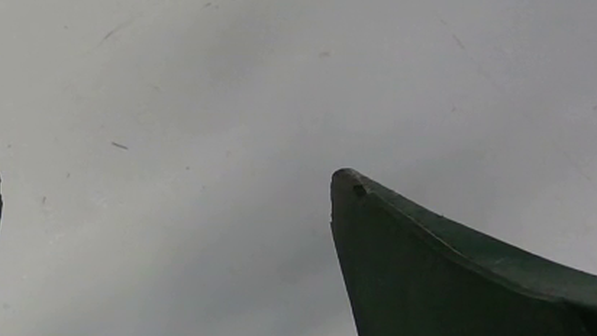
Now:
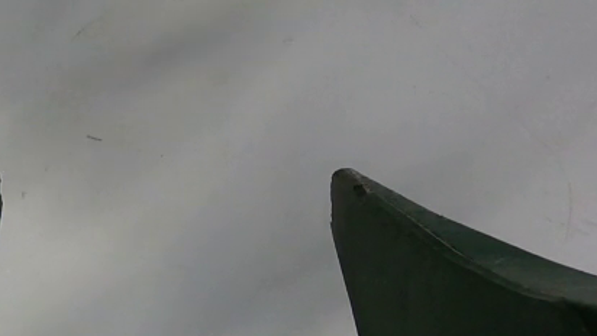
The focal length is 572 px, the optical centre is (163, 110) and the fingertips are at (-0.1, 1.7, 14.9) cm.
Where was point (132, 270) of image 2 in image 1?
[145, 275]
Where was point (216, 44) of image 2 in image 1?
[243, 49]
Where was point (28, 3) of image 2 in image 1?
[56, 4]
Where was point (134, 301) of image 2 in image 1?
[144, 307]
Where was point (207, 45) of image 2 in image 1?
[234, 50]
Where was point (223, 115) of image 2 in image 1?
[245, 120]
